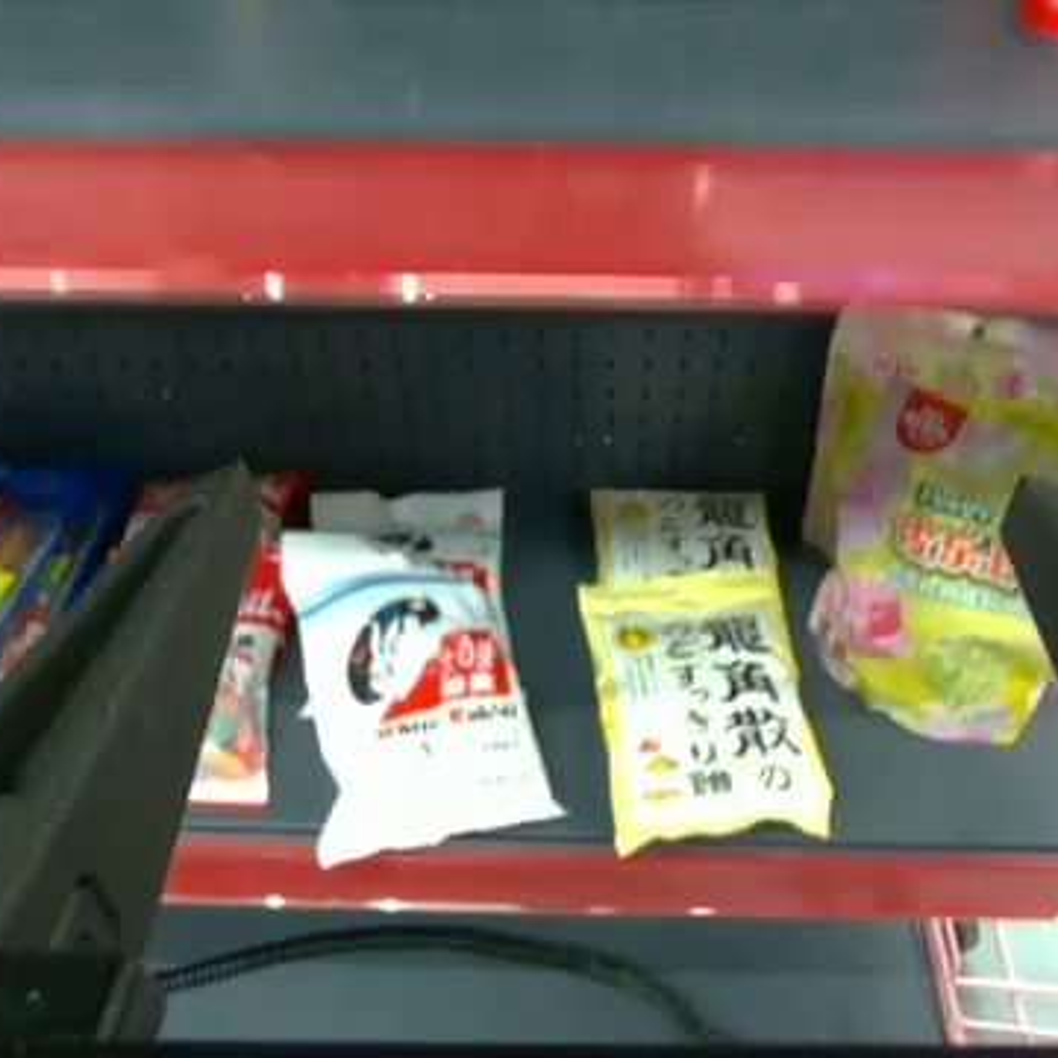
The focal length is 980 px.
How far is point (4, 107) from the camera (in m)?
0.26
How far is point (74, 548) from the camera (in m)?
0.66
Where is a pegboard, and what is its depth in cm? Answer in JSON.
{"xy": [545, 401], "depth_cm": 65.9}
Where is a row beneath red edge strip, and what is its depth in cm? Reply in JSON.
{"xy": [42, 218], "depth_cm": 26.2}
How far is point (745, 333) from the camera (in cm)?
61.9
